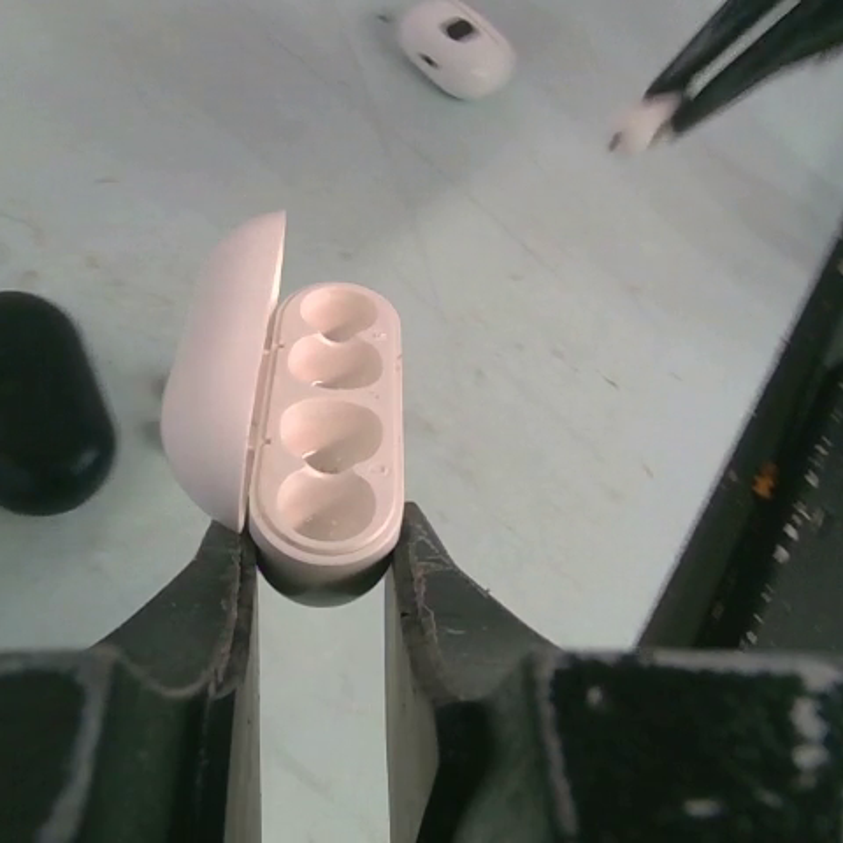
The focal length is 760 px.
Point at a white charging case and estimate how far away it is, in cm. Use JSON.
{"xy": [285, 452], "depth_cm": 11.8}
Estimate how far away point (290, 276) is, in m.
0.276
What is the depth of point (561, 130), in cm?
37.7
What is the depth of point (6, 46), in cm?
28.2
